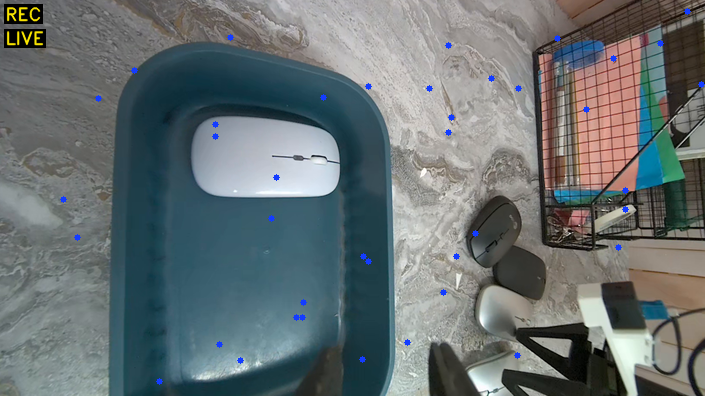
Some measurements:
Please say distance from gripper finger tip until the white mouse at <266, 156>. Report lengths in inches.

6.6

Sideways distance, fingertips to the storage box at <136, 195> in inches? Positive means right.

-5.4

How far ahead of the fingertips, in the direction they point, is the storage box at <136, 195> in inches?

3.1

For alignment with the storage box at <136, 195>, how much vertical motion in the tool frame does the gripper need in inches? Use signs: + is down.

-0.6

